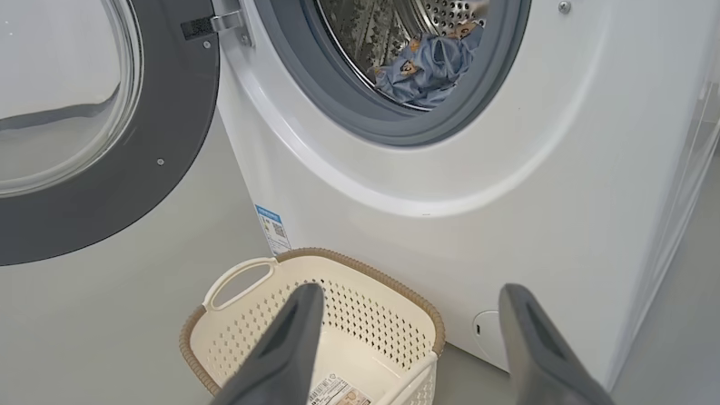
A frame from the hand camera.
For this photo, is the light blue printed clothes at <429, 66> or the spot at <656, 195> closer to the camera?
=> The spot at <656, 195>.
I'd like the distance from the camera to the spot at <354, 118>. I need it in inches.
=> 20.0 in.
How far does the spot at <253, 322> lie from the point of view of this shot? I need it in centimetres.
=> 59.6 cm.
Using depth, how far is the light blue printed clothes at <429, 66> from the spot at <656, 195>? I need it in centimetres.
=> 29.1 cm.
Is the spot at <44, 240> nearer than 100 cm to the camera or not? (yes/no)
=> Yes.
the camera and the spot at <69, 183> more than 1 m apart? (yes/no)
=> No.
